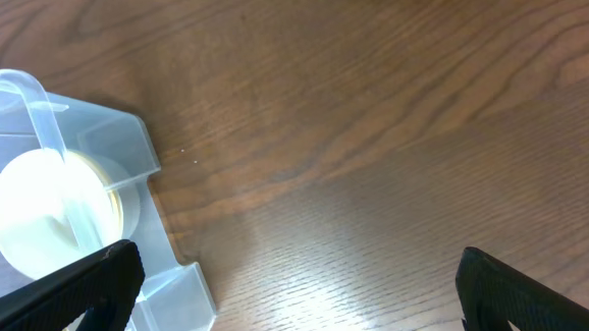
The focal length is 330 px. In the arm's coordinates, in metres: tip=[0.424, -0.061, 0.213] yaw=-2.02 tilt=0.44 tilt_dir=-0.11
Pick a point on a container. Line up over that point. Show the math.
Container: at (65, 162)
Spot straight below the gripper: (331, 184)
Gap right in the image: about -0.166 m
Gap up in the image: about 0.024 m
Image right, in the arm's axes = (cos(yaw), sin(yaw)) = (cos(-2.02), sin(-2.02)) = (-0.434, -0.901)
Image up, in the arm's axes = (-sin(yaw), cos(yaw)) = (0.901, -0.434)
Move = gap right * image right + gap up * image up = -0.166 * (-0.434, -0.901) + 0.024 * (0.901, -0.434) = (0.094, 0.139) m
New position = tip + move = (0.424, -0.061) + (0.094, 0.139) = (0.518, 0.078) m
Length of the move = sqrt(0.094^2 + 0.139^2) = 0.168 m
Lined up to begin with (within 0.02 m)? 0.168 >= 0.02, so no
